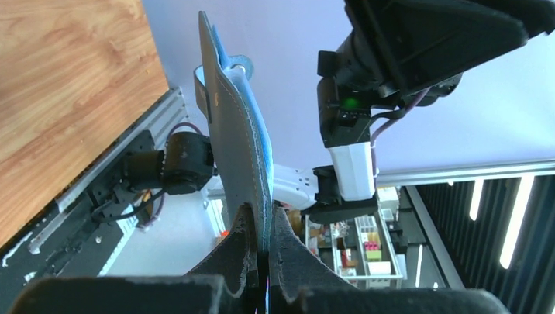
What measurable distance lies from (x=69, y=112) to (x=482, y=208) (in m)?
4.213

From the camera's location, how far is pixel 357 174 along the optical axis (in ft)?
1.649

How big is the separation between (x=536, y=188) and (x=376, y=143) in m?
2.844

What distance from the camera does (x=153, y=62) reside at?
2.222 feet

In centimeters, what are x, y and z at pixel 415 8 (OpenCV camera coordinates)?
(8.7, -9.3, 21.6)

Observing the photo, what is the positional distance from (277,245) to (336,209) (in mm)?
493

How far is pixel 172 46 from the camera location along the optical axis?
0.740m

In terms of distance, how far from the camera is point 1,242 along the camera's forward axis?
0.316 m

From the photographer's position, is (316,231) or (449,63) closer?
(449,63)

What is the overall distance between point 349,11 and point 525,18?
0.116 meters

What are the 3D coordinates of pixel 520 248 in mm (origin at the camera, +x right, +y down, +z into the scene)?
(2266, 855, 3128)

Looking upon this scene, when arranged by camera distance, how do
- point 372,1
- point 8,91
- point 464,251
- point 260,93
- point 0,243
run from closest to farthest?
1. point 372,1
2. point 0,243
3. point 8,91
4. point 260,93
5. point 464,251

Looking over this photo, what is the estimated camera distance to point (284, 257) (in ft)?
0.285

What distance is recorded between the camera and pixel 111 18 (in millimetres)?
545

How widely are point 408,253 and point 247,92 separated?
4.811 m

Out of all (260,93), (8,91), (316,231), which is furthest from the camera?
(316,231)

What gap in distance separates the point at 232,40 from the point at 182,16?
0.375 ft

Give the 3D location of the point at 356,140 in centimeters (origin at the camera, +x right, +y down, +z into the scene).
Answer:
(9.6, -1.9, 41.2)

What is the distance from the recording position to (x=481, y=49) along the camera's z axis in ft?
0.637

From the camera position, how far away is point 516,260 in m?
3.192

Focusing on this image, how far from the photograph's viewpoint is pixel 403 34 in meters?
0.240

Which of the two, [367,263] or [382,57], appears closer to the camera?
[382,57]

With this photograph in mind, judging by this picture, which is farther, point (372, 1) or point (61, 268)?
point (61, 268)
